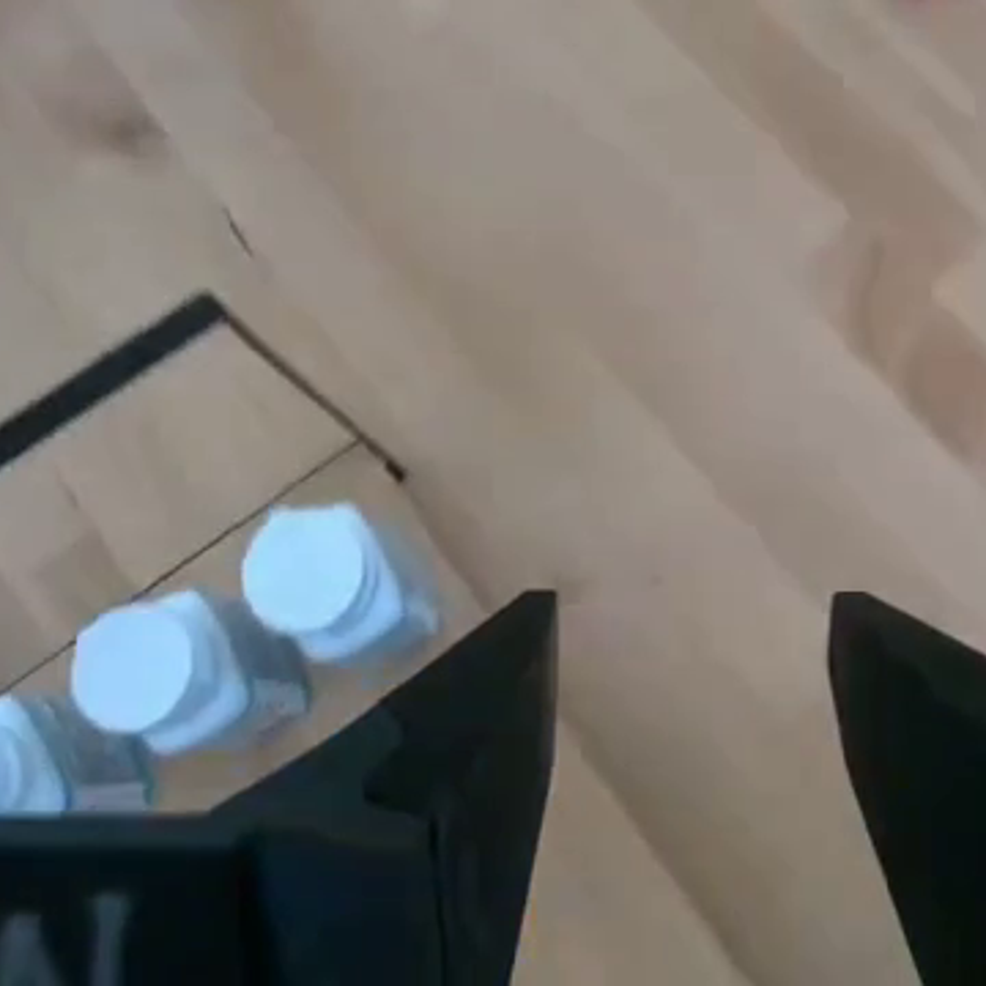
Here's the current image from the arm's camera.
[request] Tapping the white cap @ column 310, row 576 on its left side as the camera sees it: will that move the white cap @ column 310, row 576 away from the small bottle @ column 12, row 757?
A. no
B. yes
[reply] B
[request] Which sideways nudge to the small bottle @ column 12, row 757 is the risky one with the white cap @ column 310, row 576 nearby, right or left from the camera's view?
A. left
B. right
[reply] B
